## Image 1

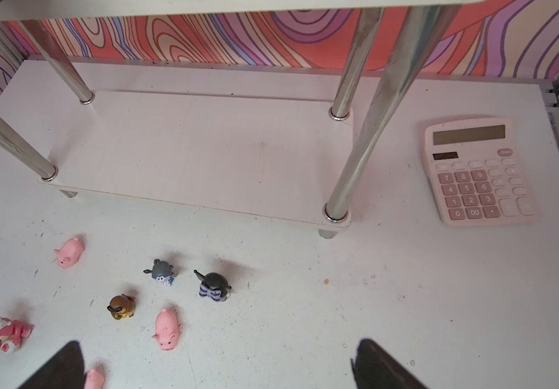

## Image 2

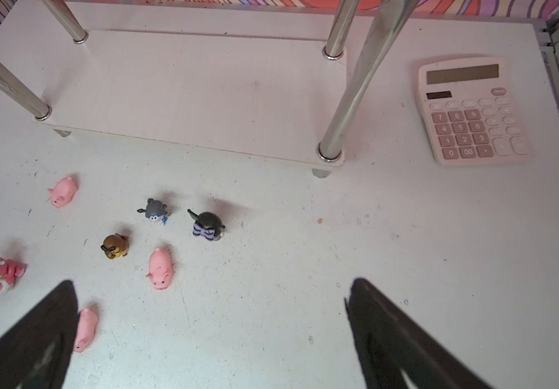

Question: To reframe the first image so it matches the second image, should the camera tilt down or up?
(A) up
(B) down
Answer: (B) down

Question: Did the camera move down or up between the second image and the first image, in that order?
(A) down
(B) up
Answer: (B) up

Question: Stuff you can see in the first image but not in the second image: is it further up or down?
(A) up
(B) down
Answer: (A) up

